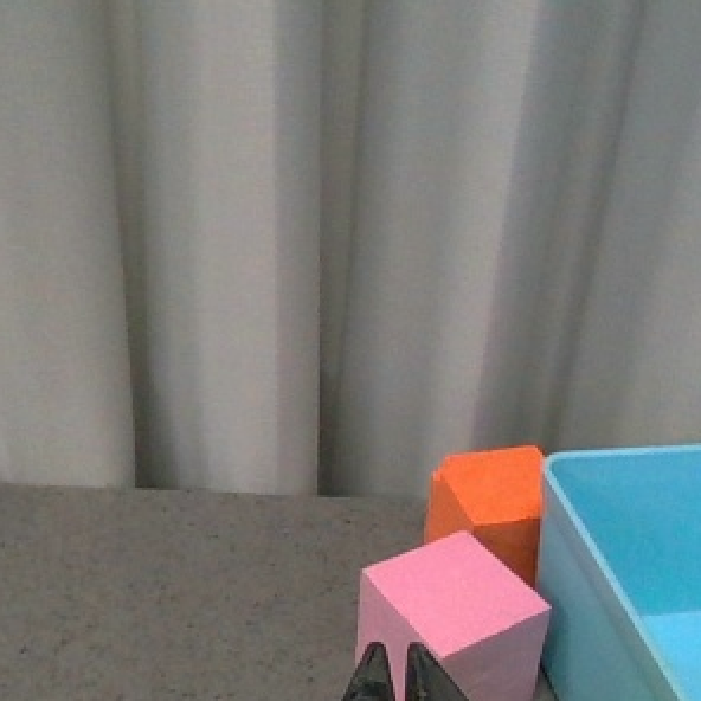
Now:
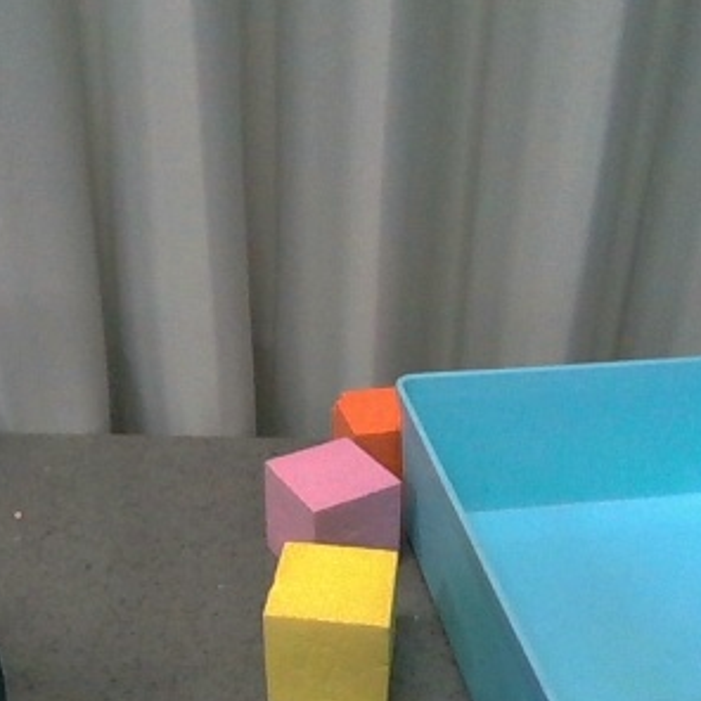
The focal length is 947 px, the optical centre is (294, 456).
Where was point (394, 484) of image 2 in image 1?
[541, 609]
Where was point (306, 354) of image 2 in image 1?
[384, 390]
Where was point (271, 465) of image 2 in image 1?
[368, 572]
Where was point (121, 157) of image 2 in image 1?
[161, 140]
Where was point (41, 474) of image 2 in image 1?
[51, 550]
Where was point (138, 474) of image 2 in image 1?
[176, 551]
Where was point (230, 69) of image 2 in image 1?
[315, 26]
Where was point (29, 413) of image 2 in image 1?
[34, 462]
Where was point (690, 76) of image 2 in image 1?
out of view
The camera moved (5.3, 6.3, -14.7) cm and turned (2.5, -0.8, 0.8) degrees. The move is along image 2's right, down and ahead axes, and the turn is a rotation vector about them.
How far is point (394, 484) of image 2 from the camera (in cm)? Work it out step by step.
Match in image 1: (541, 609)
Lens distortion: small
With the camera's turn undone = (541, 609) rotated by (-2.5, 0.8, -0.8) degrees = (560, 649)
Parallax in x = 560 - 394 = 166 px
Pixels from centre = 560 - 294 = 266 px
Depth = (focal length * move right - pixels from centre * move ahead) / parallax = (947 * 5.3 - 266 * (-14.7)) / 166 = (5019.1 - (-3910.2)) / 166 = 8929.3 / 166 = 53.8 cm
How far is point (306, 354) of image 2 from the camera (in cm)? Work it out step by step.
Match in image 1: (384, 390)
Lens distortion: small
With the camera's turn undone = (384, 390) rotated by (-2.5, 0.8, -0.8) degrees = (397, 430)
Parallax in x = 397 - 306 = 91 px
Pixels from centre = 397 - 294 = 103 px
Depth = (focal length * move right - pixels from centre * move ahead) / parallax = (947 * 5.3 - 103 * (-14.7)) / 91 = (5019.1 - (-1514.1)) / 91 = 6533.2 / 91 = 71.8 cm
